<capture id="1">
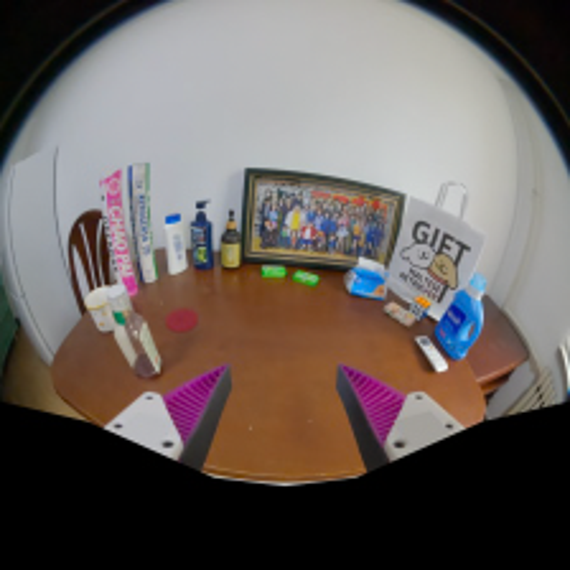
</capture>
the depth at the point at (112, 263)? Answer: Along the camera's viewing axis, the point at (112, 263) is 48.7 cm out.
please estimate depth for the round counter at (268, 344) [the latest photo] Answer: Seen from the camera, the round counter at (268, 344) lies at a depth of 49.3 cm.
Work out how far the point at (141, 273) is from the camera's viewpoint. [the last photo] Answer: The camera sees the point at (141, 273) at a depth of 61.4 cm.
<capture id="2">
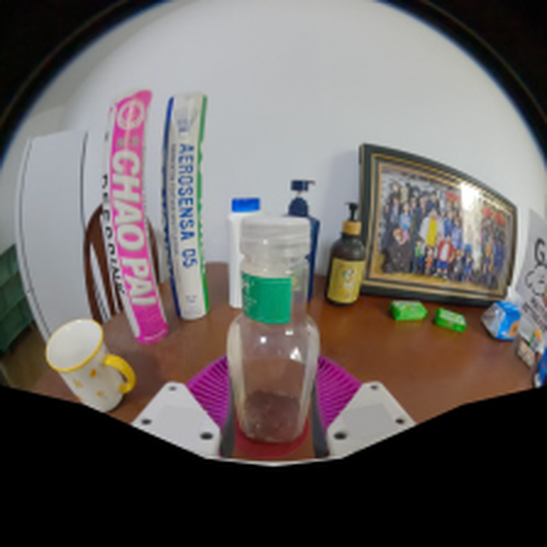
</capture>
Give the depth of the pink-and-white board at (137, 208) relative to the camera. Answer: From the viewpoint of this photo, the pink-and-white board at (137, 208) is 21.9 cm away.
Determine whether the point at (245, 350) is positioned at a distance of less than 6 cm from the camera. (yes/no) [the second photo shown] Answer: no
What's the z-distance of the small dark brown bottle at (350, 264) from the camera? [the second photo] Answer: The depth at the small dark brown bottle at (350, 264) is 37.3 cm.
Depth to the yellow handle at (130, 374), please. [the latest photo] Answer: The depth at the yellow handle at (130, 374) is 16.5 cm.
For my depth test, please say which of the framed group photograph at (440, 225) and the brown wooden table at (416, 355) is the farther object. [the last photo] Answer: In terms of distance to the camera, between the framed group photograph at (440, 225) and the brown wooden table at (416, 355) the larger belongs to the framed group photograph.
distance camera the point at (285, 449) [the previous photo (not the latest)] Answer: The image puts the point at (285, 449) at a depth of 29.1 cm.
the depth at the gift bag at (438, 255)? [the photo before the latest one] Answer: The gift bag at (438, 255) lies at roughly 57.2 cm from the camera.
